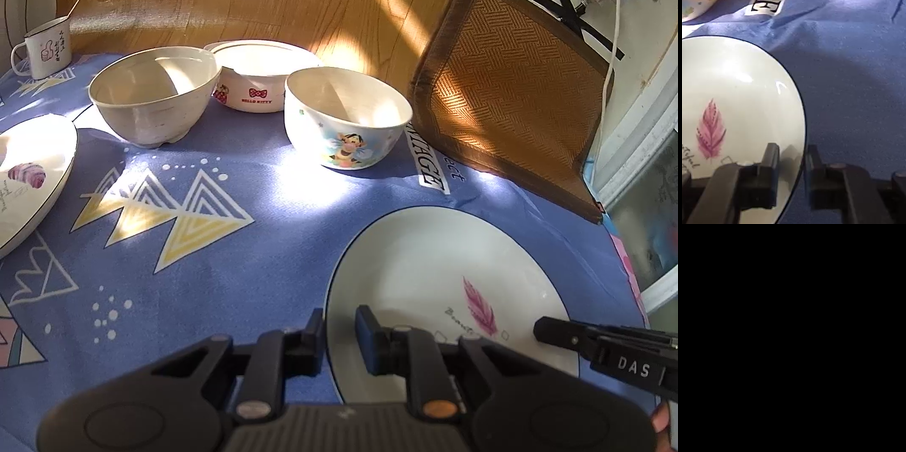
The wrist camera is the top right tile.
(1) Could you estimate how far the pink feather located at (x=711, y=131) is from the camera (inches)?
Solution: 7.1 in.
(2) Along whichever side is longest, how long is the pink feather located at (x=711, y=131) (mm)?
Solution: 29 mm.
